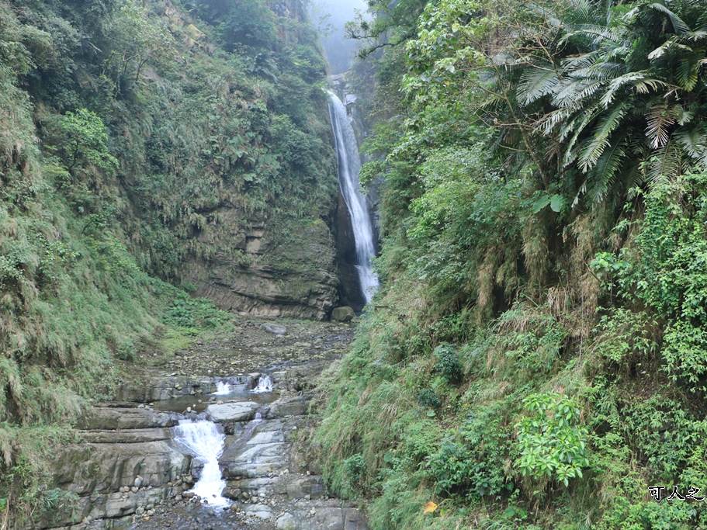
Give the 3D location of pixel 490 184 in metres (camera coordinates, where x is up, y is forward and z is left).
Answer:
(1.51, 8.78, -2.56)

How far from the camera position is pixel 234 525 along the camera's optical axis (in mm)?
8817

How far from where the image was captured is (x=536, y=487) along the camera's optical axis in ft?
18.8

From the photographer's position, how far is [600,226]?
6.52 meters

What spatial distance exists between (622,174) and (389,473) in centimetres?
575

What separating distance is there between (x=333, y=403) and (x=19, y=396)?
645 cm

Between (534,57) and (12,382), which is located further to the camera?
(12,382)

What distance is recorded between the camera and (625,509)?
4.75 meters

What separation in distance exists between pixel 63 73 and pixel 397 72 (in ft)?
39.9

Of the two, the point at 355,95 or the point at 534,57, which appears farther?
the point at 355,95

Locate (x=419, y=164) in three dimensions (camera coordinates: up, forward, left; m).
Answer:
(2.99, 13.98, -1.96)

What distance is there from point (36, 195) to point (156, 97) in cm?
1191

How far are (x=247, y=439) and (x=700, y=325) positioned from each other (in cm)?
950

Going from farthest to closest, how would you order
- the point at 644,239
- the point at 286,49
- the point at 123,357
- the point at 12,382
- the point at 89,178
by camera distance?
1. the point at 286,49
2. the point at 89,178
3. the point at 123,357
4. the point at 12,382
5. the point at 644,239

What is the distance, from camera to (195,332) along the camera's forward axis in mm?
18594

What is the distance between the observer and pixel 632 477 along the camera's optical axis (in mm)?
4971

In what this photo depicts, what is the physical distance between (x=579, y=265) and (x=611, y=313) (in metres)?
0.86

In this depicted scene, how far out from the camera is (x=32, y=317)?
427 inches

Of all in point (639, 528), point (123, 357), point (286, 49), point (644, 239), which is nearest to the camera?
point (639, 528)

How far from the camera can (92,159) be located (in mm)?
15891

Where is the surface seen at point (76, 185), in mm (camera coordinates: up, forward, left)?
(2667, 16040, 9332)

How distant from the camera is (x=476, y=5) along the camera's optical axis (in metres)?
8.01

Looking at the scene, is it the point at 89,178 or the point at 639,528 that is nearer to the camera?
the point at 639,528
